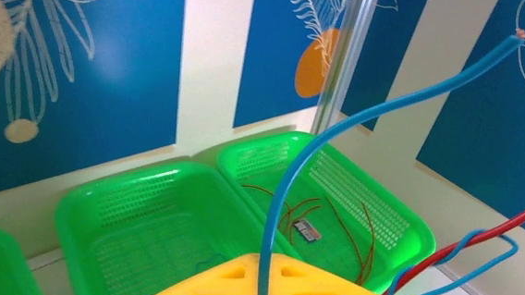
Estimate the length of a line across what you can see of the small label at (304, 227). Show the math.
True size ≈ 5.5 cm
Edge pixels: (297, 220), (317, 241)
Apparent size = √((317 − 297)² + (241 − 220)²) = 29 px
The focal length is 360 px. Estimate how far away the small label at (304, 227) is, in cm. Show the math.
Depth = focal length × true size ÷ apparent size = 360 × 5.5 ÷ 29 = 68.3 cm
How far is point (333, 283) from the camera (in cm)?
7.4
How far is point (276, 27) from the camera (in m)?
0.65
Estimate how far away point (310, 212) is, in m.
0.74
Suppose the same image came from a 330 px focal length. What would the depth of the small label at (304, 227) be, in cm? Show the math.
Depth = focal length × true size ÷ apparent size = 330 × 5.5 ÷ 29 = 62.6 cm
